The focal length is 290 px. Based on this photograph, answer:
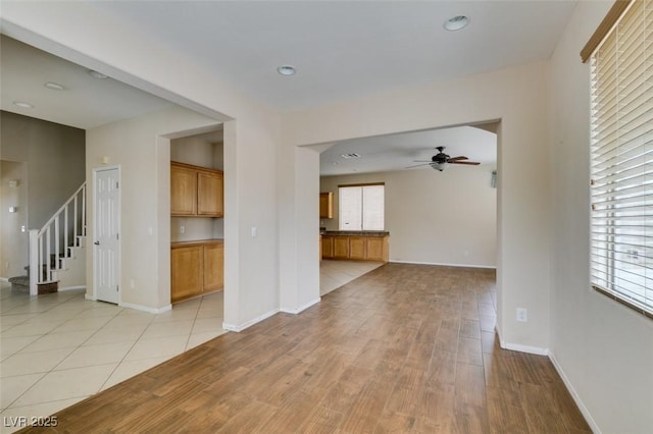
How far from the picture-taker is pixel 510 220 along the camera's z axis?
2.82m

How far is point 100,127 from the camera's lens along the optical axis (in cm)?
457

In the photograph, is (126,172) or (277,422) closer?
(277,422)

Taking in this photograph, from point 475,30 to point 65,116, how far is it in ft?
17.2

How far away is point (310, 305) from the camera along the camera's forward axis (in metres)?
4.30

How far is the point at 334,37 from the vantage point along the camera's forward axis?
237 centimetres

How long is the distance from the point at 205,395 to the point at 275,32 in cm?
285

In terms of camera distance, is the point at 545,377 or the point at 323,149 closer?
the point at 545,377

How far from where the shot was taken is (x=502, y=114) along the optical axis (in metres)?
2.85

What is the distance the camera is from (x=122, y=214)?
4305mm

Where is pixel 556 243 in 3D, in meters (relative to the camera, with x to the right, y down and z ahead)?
(2.00, 0.23, 2.49)

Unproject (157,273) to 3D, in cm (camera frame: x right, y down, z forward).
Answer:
(-235, 79, 400)

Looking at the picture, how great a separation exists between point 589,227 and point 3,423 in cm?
398

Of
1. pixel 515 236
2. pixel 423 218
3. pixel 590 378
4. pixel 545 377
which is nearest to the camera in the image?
pixel 590 378

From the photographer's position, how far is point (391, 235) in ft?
28.6

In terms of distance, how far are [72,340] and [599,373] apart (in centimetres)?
453

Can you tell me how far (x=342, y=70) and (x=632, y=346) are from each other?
291cm

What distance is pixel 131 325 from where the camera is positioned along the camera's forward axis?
139 inches

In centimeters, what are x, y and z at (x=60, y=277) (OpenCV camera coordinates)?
(-479, 109, 518)

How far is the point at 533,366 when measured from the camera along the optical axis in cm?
251

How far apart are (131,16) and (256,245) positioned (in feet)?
8.06

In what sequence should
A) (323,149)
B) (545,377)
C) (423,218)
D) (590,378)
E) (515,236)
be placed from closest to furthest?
(590,378), (545,377), (515,236), (323,149), (423,218)

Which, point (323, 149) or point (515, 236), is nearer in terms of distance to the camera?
point (515, 236)
